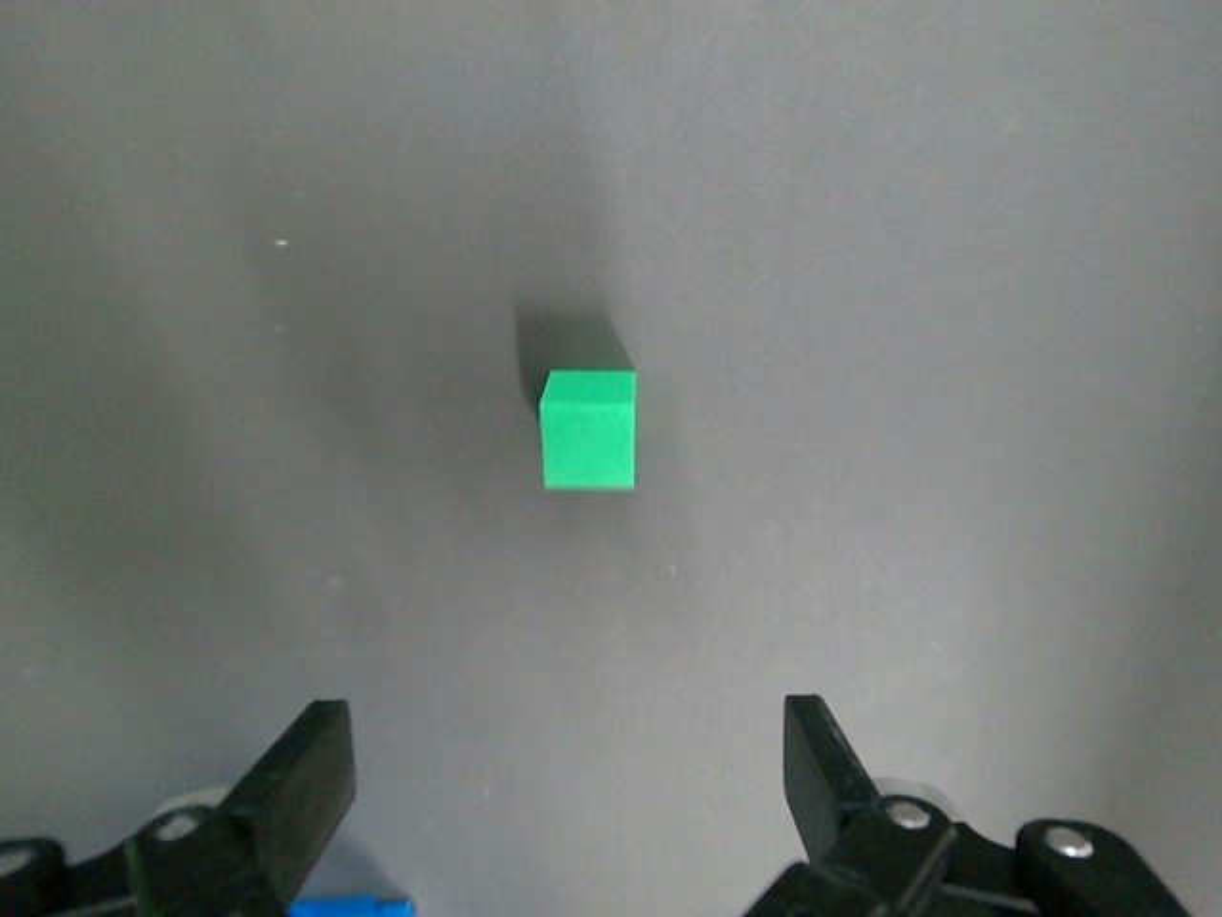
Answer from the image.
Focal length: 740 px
width across the green cube - 1.4 inches.
